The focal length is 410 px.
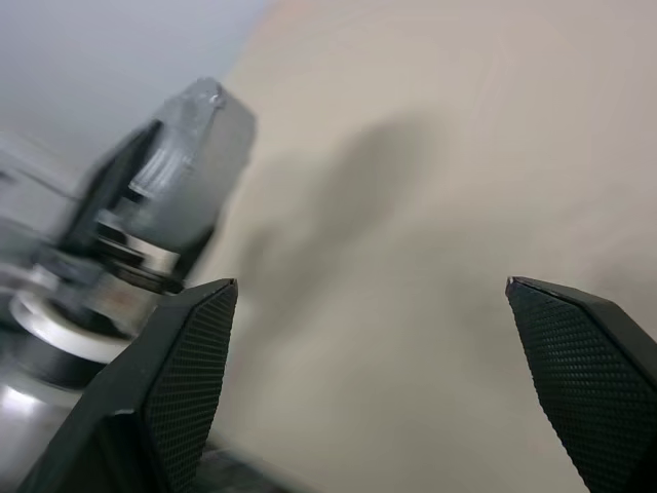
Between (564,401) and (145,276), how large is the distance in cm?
16.0

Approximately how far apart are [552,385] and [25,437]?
212 mm

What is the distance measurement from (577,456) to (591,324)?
0.084ft

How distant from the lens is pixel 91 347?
177 millimetres

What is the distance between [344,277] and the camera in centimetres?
23.7

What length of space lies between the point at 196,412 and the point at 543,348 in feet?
0.237

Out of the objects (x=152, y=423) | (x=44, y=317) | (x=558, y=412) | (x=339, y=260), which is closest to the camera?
(x=152, y=423)

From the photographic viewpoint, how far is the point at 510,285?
0.330ft

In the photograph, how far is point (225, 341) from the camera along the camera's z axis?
93mm

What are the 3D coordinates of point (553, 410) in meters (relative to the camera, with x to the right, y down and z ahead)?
(0.047, 0.033, 0.082)

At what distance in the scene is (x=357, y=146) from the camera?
0.291m

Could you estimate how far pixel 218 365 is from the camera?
3.44 inches

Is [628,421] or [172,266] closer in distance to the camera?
[628,421]

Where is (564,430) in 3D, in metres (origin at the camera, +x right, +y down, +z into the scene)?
(0.047, 0.036, 0.078)

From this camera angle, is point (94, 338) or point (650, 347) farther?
point (94, 338)

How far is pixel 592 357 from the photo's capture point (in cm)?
7.1

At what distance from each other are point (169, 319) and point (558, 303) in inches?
2.92

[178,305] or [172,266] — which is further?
[172,266]

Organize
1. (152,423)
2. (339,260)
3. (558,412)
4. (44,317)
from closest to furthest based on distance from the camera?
(152,423), (558,412), (44,317), (339,260)

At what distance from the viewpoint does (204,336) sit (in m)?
0.078

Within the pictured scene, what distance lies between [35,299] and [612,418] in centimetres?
20.8

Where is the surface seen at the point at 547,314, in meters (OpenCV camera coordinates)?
(0.047, 0.014, 0.084)

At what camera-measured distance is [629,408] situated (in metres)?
0.062
